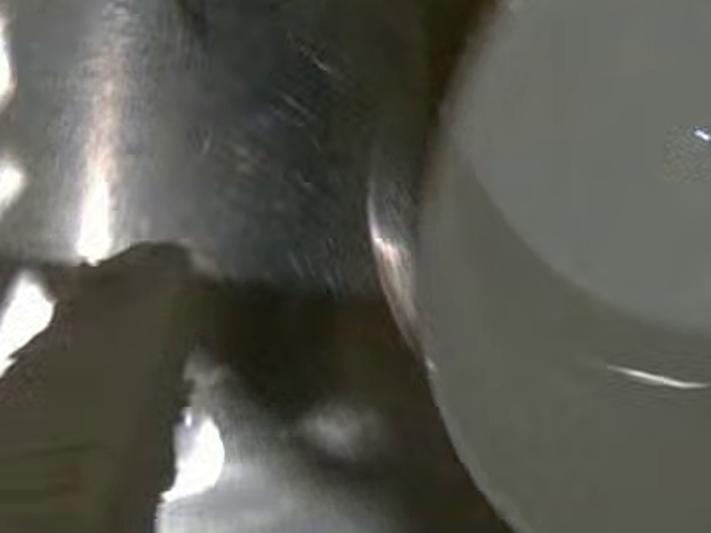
The 3D distance between the point at (655, 193) and the point at (343, 376) comes to 6.2 centimetres.
The vector from the point at (204, 525) to the point at (329, 428) has a length of 3.0 centimetres.
Seen from the camera, the point at (204, 525) lies at a depth of 20.4 centimetres.
distance from the point at (671, 232) to the point at (703, 25) is roughly 3.4 centimetres
The picture puts the point at (329, 428) at a depth of 19.8 centimetres.
The point at (655, 193) has a depth from the camera of 19.1 centimetres.
Along the camera's viewing axis, the point at (343, 376) is 19.6 centimetres out.
